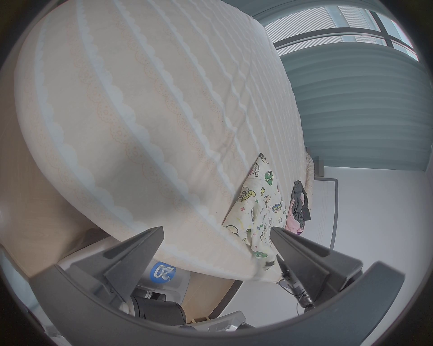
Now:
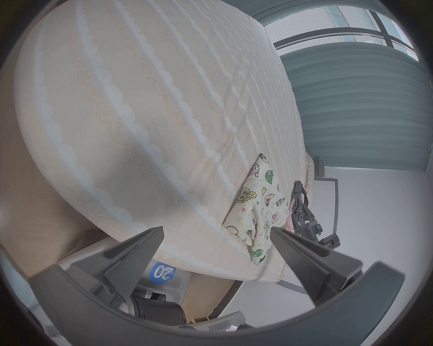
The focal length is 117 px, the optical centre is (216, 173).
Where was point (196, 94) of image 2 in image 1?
[196, 94]
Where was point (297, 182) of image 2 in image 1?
[297, 182]
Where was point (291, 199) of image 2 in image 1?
[290, 199]
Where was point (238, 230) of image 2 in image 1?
[237, 230]
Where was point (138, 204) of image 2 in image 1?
[139, 204]
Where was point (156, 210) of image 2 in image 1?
[157, 210]
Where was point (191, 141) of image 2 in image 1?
[191, 140]
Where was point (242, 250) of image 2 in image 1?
[242, 249]
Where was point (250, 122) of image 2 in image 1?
[250, 122]
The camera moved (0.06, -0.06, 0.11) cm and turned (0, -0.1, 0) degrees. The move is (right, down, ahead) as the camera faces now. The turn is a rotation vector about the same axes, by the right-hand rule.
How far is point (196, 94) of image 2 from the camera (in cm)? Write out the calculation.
Same point in image 1: (196, 94)
Lens distortion: too large to triangulate
Depth by eye ~ 16.5 cm
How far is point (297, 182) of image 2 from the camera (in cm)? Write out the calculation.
Same point in image 1: (297, 182)
Lens distortion: too large to triangulate
Depth by eye ~ 70.7 cm
